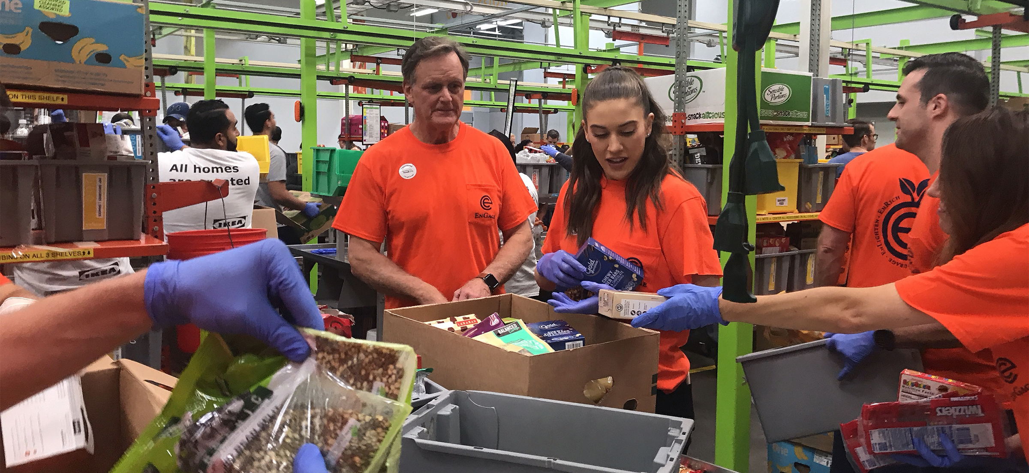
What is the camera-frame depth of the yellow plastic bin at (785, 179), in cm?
442.2
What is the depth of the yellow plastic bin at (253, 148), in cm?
557.0
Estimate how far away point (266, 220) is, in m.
5.059
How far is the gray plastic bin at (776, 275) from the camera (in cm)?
437.5
